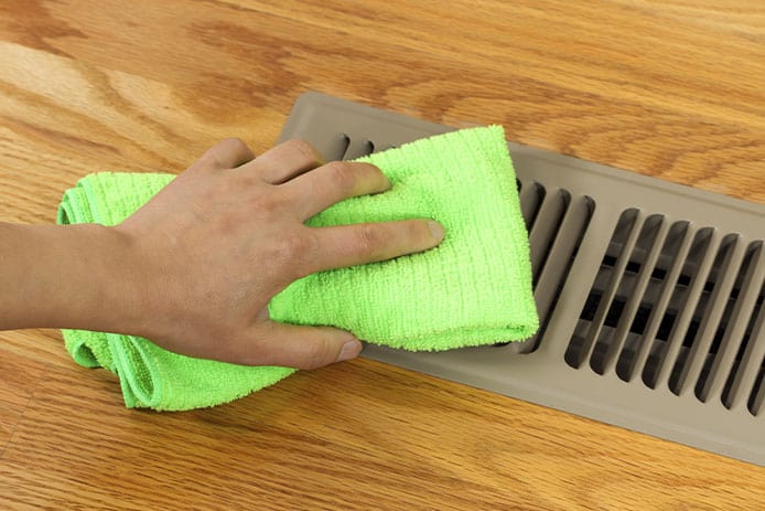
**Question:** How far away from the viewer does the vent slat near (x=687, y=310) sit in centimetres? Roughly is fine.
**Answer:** 76

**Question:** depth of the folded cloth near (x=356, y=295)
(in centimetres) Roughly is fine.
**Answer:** 72

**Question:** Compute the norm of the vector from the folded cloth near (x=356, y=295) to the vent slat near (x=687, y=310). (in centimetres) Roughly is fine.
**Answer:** 18

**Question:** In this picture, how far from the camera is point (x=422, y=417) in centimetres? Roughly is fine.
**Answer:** 73

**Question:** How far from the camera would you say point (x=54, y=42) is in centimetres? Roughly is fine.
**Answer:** 83

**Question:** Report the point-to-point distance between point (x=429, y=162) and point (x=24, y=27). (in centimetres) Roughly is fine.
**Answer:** 27

